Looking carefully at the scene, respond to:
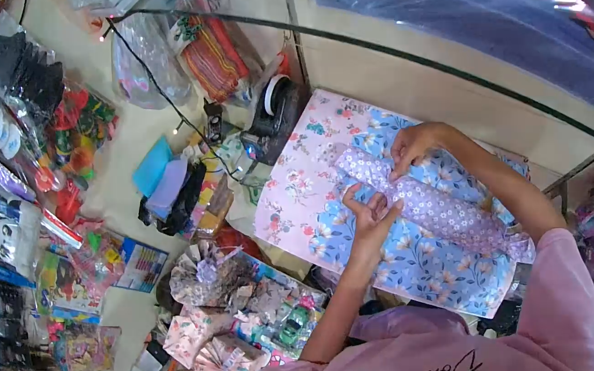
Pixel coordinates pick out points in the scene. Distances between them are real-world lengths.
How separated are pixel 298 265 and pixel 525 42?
104.8 cm

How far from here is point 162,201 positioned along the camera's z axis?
40.92 inches

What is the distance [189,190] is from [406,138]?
855mm

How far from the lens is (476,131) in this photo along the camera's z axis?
46.9 centimetres

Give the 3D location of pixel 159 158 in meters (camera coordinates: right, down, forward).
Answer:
(-0.588, -0.092, 1.078)

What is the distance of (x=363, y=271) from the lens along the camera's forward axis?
392mm

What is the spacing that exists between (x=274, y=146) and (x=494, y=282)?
49.6 centimetres

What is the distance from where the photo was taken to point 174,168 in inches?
42.56

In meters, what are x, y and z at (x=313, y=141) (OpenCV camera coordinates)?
(0.032, -0.088, 0.556)

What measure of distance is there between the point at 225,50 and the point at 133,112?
554 mm

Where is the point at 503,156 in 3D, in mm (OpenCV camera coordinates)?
(418, -48, 456)

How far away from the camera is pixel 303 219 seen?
1.687 ft

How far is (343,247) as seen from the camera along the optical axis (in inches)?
19.25

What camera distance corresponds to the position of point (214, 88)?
1.852 feet

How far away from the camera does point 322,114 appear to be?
1.881 ft

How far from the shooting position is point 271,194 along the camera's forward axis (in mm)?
536

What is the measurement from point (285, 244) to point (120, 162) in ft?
2.349

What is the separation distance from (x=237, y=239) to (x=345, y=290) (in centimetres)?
77.6
